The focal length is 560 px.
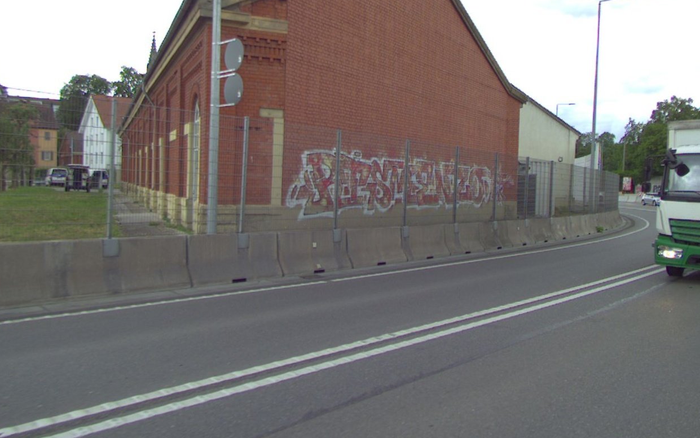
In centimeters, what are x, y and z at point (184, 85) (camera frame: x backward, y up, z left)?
(-1507, 357, 461)

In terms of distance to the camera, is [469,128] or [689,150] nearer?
[689,150]

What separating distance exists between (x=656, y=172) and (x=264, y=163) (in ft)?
26.1

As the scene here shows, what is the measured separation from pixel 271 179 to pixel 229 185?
993mm

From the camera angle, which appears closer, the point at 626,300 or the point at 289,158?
the point at 626,300

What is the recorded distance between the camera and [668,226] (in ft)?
36.3

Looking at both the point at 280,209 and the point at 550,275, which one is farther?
the point at 280,209

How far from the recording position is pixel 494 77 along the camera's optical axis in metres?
22.3

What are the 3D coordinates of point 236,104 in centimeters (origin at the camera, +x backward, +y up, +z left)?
(-1199, 240, 249)

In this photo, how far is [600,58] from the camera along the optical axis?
3068 cm

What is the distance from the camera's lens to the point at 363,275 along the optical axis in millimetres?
11017

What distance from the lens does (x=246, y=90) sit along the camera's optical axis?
476 inches

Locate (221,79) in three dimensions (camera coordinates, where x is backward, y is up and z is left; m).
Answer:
(-11.52, 2.82, 2.71)

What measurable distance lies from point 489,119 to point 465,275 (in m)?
12.4

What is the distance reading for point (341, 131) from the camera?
1191cm

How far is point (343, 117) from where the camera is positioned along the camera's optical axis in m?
14.3

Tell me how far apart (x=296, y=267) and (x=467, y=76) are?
1214 centimetres

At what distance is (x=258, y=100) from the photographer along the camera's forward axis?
40.1 feet

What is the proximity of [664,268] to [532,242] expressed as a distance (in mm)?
6695

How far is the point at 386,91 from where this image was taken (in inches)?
629

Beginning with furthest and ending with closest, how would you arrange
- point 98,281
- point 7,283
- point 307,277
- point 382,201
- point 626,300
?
point 382,201 > point 307,277 > point 626,300 > point 98,281 > point 7,283

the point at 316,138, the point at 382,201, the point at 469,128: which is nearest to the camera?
the point at 316,138

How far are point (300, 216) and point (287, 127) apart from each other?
2037mm
